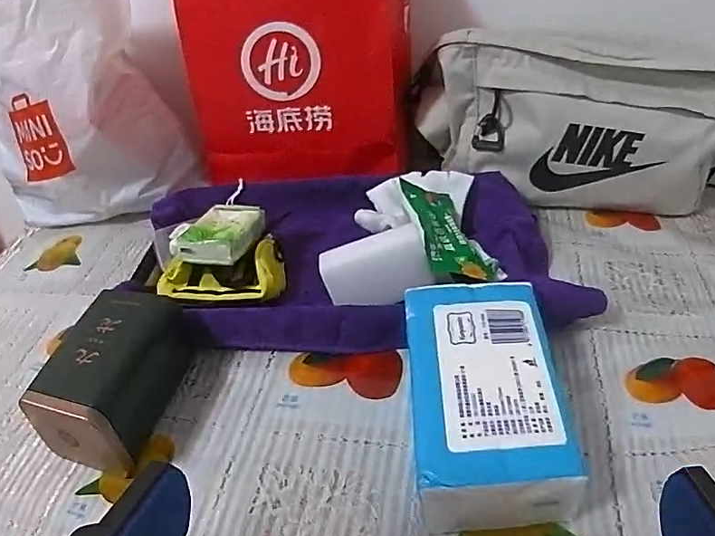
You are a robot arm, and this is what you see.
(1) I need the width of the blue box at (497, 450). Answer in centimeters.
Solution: Close to 8.7 centimeters.
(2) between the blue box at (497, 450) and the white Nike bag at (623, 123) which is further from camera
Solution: The farther one is the white Nike bag.
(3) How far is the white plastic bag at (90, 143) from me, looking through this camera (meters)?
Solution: Its depth is about 0.484 meters.
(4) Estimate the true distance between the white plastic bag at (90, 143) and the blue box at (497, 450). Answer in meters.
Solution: ~0.499 meters
